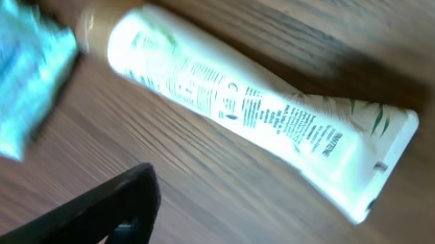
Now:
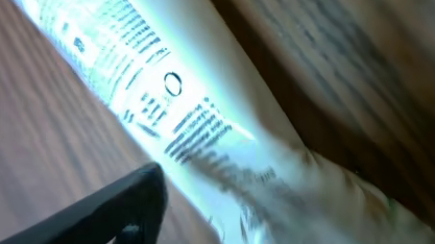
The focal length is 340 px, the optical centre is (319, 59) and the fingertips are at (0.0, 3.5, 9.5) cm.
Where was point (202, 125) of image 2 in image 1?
[251, 100]
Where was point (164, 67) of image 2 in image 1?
[226, 83]
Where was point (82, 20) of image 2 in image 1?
[186, 80]
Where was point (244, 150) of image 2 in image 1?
[273, 103]
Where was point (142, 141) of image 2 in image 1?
[232, 126]
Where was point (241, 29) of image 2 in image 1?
[253, 53]
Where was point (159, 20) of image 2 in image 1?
[216, 64]
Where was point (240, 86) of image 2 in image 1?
[260, 77]
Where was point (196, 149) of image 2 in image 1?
[255, 113]
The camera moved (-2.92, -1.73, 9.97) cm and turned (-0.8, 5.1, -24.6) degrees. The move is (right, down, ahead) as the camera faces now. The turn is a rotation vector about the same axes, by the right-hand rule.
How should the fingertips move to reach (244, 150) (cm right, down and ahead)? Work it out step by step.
Same point in image 1: (273, 103)
Lens distortion: small
Without the rotation = (273, 103) rotated by (0.8, -5.1, 24.6) degrees = (229, 69)
Disparity in y = 69 - 150 = -81 px
Pixels from centre = 69 - 59 = 10 px
Depth = (focal length × move down - pixels from centre × move ahead) / disparity = (340 × (-1.73) - 10 × 9.97) / (-81) = (-588.2 - 99.7) / (-81) = -687.9 / (-81) = 8.5 cm
Right of the camera = (x - centre x) × depth / focal length = (244 - 319) × 8.5 / 340 = -1.9 cm
Down from the camera = (y - centre y) × depth / focal length = (150 - 59) × 8.5 / 340 = 2.3 cm
From the fingertips = (right, down, depth) - fingertips = (-1.9, 2.3, 8.5) - (0.0, 3.5, 9.5) = (-1.9, -1.2, -1.0) cm
If I closed now, would that point be between the fingertips? maybe
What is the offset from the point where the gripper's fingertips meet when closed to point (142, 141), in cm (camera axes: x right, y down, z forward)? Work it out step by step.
Same point in image 1: (232, 126)
Lens distortion: small
Without the rotation = (232, 126) rotated by (0.8, -5.1, 24.6) degrees = (180, 73)
Disparity in y = 73 - 141 = -68 px
Pixels from centre = 73 - 59 = 14 px
Depth = (focal length × move down - pixels from centre × move ahead) / disparity = (340 × (-1.73) - 14 × 9.97) / (-68) = (-588.2 - 139.58) / (-68) = -727.78 / (-68) = 10.7 cm
Right of the camera = (x - centre x) × depth / focal length = (142 - 319) × 10.7 / 340 = -5.6 cm
Down from the camera = (y - centre y) × depth / focal length = (141 - 59) × 10.7 / 340 = 2.6 cm
From the fingertips = (right, down, depth) - fingertips = (-5.6, 2.6, 10.7) - (0.0, 3.5, 9.5) = (-5.6, -0.9, 1.2) cm
If I closed now, would that point be between the fingertips? no
